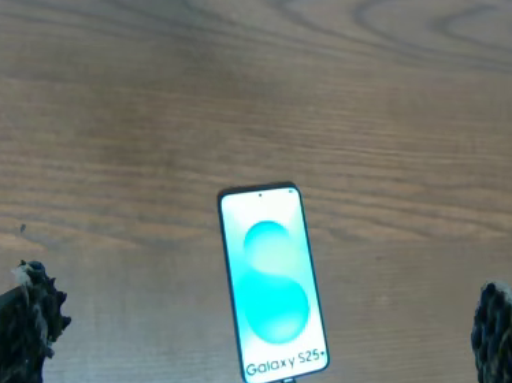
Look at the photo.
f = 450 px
Could you tell me how long the phone is in the real world?
[A] 340 mm
[B] 232 mm
[C] 158 mm
C
teleop here, will the phone fit between the pads at 200 mm open?
[A] No
[B] Yes
B
Give me the depth of the phone.
[A] 682 mm
[B] 211 mm
[C] 380 mm
C
